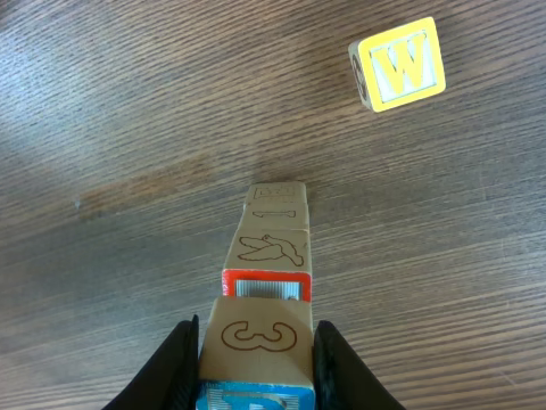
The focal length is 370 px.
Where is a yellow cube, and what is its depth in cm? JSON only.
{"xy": [396, 56], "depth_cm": 14.7}
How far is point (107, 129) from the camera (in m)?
0.203
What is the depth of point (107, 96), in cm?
19.6
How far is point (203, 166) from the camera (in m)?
0.205
